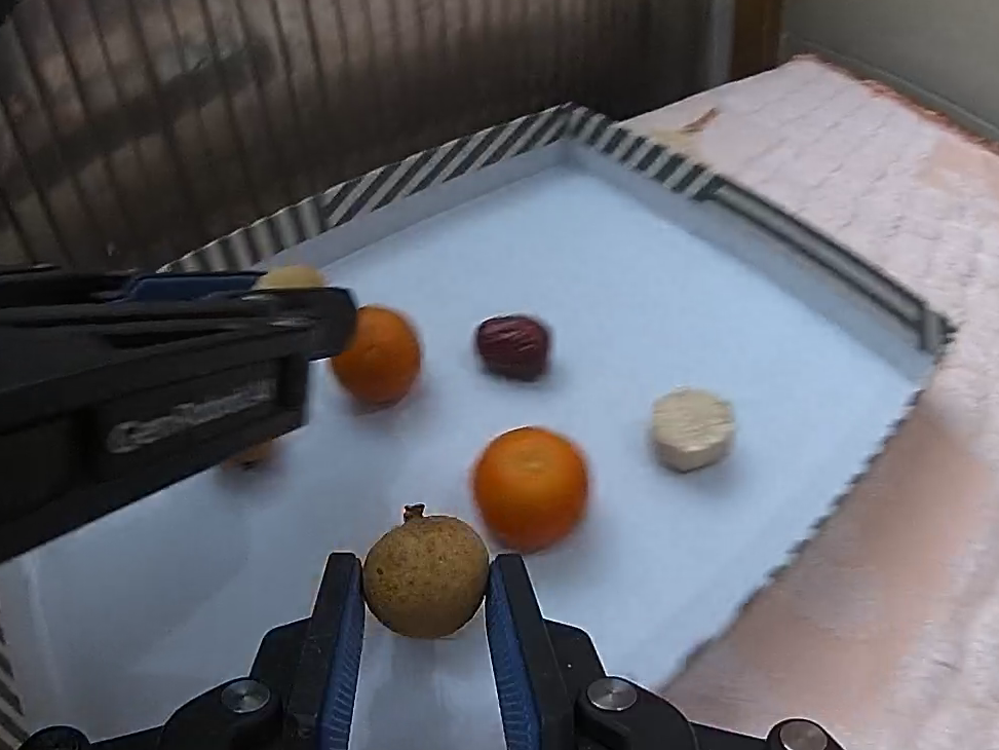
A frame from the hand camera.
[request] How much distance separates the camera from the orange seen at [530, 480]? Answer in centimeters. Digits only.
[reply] 16.2
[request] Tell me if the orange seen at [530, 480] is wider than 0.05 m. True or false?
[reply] False.
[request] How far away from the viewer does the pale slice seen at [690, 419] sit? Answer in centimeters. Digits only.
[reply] 18.1
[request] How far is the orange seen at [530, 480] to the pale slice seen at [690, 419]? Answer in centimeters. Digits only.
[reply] 6.0
